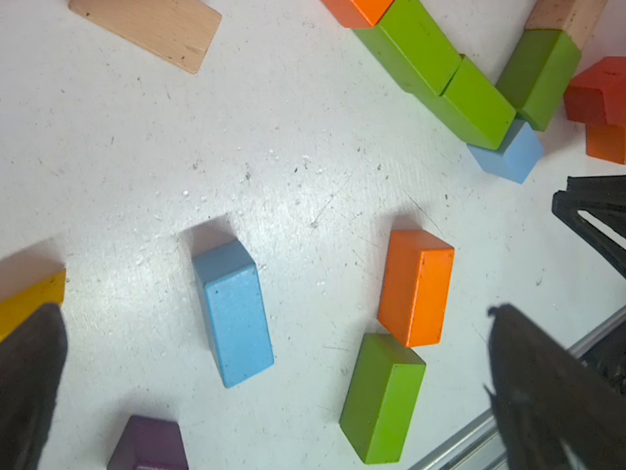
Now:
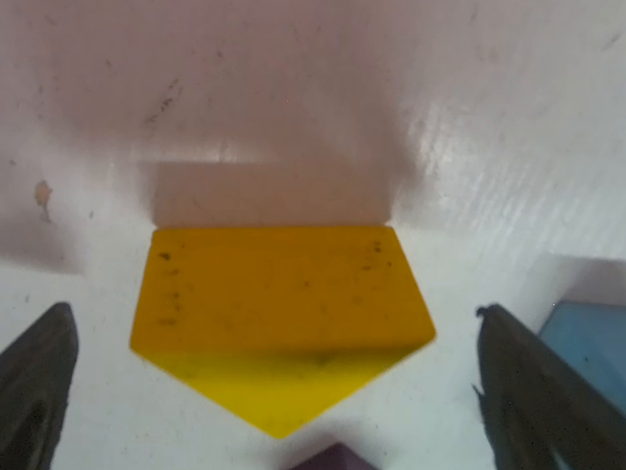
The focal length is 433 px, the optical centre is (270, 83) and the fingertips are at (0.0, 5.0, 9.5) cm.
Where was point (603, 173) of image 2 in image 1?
[157, 189]
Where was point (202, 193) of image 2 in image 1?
out of view
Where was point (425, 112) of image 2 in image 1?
[47, 209]
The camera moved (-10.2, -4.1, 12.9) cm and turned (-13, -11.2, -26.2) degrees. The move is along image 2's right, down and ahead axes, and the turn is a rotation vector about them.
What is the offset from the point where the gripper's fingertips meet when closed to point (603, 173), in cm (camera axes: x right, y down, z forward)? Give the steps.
In image 1: (157, 189)
Lens distortion: small
With the camera's turn undone = (157, 189) rotated by (13, 11.2, 26.2) degrees = (231, 51)
Disparity in x = 231 - 603 = -372 px
Pixels from centre = 231 - 270 = -39 px
Depth = (focal length * move right - pixels from centre * move ahead) / disparity = (433 * (-10.2) - (-39) * 12.9) / (-372) = (-4416.6 - (-503.1)) / (-372) = -3913.5 / (-372) = 10.5 cm
Right of the camera ~ 8.1 cm
Down from the camera ~ 2.0 cm
Offset = (right, down, depth) - fingertips = (8.1, 2.0, 10.5) - (0.0, 5.0, 9.5) = (8.1, -3.0, 1.0) cm
Between the fingers? no
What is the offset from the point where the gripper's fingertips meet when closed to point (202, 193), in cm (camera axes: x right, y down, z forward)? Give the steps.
In image 1: out of view, so can't triangulate
Estimated depth ~ 10.0 cm
Right of the camera = (x - centre x) * depth / focal length = (202 - 270) * 10.0 / 433 = -1.6 cm
Down from the camera = (y - centre y) * depth / focal length = (193 - 83) * 10.0 / 433 = 2.5 cm
Offset = (right, down, depth) - fingertips = (-1.6, 2.5, 10.0) - (0.0, 5.0, 9.5) = (-1.6, -2.5, 0.5) cm
Between the fingers? no
